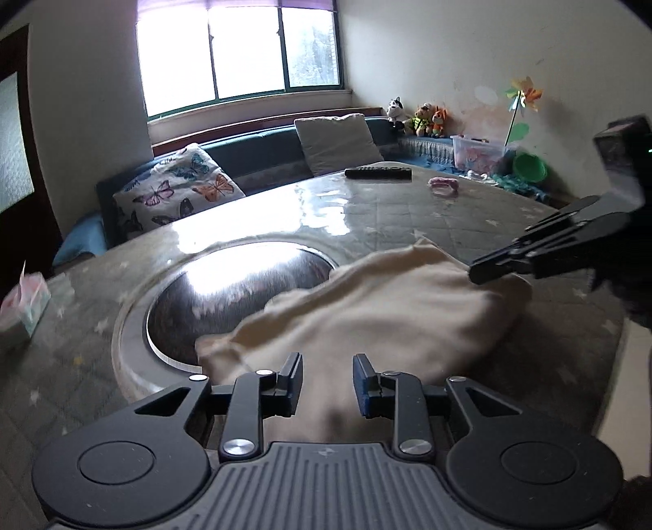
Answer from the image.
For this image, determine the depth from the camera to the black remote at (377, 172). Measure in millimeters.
About 698 mm.
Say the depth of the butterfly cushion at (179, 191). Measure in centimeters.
About 141.0 cm.
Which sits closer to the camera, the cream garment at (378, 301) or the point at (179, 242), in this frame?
The cream garment at (378, 301).
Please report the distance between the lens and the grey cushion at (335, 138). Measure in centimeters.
About 200.6 cm.
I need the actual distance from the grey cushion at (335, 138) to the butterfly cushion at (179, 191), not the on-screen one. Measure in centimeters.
About 117.5 cm.
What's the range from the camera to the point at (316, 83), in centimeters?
About 271.5 cm.
